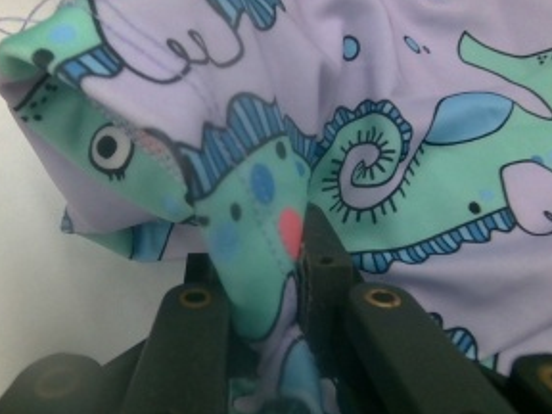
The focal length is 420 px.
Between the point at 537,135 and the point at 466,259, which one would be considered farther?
the point at 537,135

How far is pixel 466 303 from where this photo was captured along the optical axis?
9.9 centimetres

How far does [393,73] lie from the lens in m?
0.11

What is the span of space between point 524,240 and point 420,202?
0.081 ft

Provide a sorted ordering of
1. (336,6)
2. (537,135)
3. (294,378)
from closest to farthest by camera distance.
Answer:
1. (294,378)
2. (336,6)
3. (537,135)

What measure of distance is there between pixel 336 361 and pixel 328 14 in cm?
7.7

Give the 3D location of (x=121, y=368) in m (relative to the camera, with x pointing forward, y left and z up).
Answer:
(0.063, 0.024, -0.026)

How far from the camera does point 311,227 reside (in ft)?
0.29

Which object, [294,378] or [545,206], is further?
[545,206]

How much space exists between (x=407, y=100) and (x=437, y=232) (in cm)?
3.9

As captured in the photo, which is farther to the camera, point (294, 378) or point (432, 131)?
point (432, 131)

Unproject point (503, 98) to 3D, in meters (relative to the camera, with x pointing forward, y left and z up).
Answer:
(0.128, -0.065, 0.031)

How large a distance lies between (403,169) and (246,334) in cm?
6.0

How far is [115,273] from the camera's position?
10.9 cm

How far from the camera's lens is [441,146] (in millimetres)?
115

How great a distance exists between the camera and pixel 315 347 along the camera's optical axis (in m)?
0.08

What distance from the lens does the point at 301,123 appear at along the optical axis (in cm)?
9.0

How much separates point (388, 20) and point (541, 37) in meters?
0.06

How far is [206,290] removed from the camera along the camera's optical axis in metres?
0.08

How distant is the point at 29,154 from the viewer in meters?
0.12

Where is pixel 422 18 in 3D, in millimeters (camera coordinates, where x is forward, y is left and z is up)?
(130, -43, 57)

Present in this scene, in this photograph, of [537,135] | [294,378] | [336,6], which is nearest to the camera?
[294,378]

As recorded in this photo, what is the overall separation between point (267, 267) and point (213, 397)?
3.0 cm
